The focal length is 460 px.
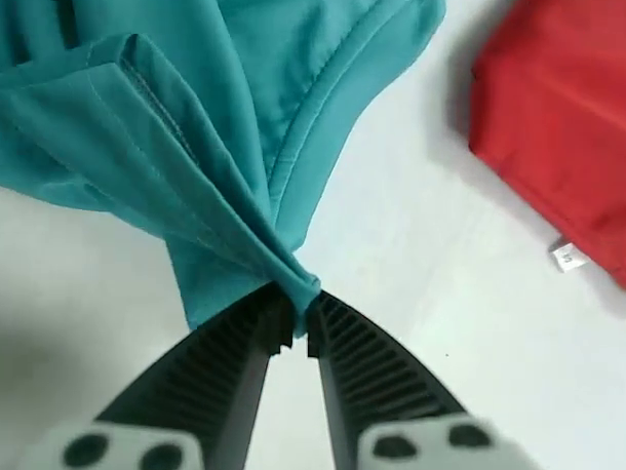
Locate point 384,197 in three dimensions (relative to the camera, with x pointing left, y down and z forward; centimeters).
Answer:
(-3.2, -1.7, 20.8)

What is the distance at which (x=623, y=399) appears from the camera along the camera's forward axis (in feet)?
0.789

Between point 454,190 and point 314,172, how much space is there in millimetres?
68

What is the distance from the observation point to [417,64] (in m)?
0.201

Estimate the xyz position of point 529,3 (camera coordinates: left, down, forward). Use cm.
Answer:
(-8.9, -9.6, 18.9)

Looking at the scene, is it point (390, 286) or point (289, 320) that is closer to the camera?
point (289, 320)

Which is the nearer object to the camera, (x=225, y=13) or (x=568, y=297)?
(x=225, y=13)

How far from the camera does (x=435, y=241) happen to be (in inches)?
8.43

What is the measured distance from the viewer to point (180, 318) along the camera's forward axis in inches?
8.03

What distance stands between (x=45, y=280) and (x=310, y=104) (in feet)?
0.430

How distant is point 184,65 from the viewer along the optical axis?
16.7 centimetres

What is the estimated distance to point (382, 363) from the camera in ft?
0.327

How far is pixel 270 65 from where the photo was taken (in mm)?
177

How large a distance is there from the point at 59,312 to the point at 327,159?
12.9cm

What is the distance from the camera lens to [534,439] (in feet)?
0.778

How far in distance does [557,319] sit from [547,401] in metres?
0.043

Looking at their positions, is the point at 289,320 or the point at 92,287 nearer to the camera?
the point at 289,320

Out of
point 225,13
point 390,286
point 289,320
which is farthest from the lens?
point 390,286

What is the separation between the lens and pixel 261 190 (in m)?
0.177

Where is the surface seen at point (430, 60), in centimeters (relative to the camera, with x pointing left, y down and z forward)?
(-5.1, -7.7, 20.2)

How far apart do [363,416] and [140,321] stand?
0.473 feet

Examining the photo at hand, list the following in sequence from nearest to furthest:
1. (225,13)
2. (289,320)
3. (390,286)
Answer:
1. (289,320)
2. (225,13)
3. (390,286)

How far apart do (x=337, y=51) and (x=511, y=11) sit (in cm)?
8.1
